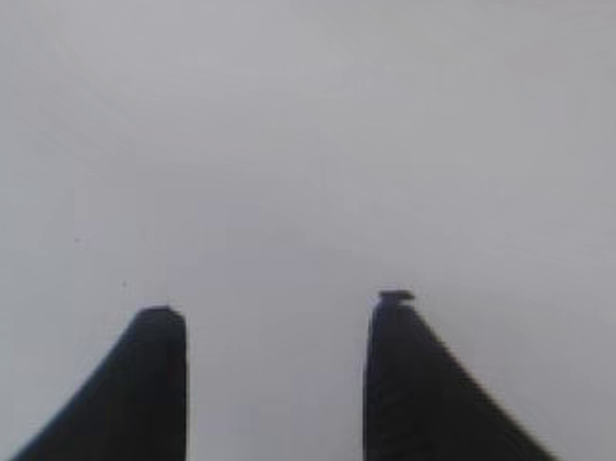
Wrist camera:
> how far away is the point at column 367, row 262 from the camera in this shot
Give it in centimetres. Digits only.
31.3
> Guess how far the point at column 250, row 18 is from the lens. Give it in centimetres. Digits only.
30.6
> What's the camera depth reading for the point at column 526, row 48? Give it in centimetres. Digits only.
30.7
> Distance from camera to the point at column 567, row 436: does it exceed 40 cm? (yes/no)
No
> Find the distance between the point at column 229, row 183 and the camera. Give it in centimetres. Digits only.
31.0
